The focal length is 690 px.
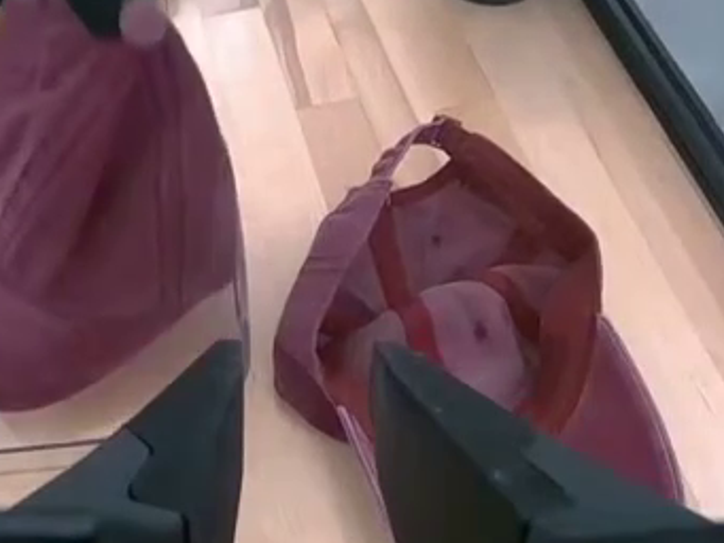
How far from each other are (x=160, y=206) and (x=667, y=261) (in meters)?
0.347

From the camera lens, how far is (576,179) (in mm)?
522

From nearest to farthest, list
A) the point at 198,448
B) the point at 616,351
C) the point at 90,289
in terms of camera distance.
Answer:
the point at 198,448 < the point at 90,289 < the point at 616,351

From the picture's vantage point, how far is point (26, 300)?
1.008ft

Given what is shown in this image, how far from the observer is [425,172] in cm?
51.1

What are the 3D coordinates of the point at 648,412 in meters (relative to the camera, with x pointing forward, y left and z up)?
(0.392, -0.147, -0.074)

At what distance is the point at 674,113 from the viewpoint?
1.790 ft

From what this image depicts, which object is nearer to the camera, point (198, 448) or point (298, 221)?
point (198, 448)

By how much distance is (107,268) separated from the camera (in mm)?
319

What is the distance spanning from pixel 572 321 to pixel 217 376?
1.213 ft

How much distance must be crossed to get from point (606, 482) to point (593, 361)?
0.364 metres

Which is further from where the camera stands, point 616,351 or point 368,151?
point 368,151

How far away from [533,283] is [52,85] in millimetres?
306

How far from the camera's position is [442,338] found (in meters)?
0.422

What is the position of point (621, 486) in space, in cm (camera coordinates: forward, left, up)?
(7.0, -2.4, -2.0)

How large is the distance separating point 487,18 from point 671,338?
0.294 m

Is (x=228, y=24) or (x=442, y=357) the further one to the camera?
(x=228, y=24)

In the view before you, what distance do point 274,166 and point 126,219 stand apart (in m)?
0.205

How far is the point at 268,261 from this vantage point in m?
0.464

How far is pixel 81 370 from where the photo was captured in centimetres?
34.8

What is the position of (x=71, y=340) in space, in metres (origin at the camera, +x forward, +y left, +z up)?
(0.330, 0.147, -0.035)

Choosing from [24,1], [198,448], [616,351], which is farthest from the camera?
[616,351]

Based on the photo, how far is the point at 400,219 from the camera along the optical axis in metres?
0.478
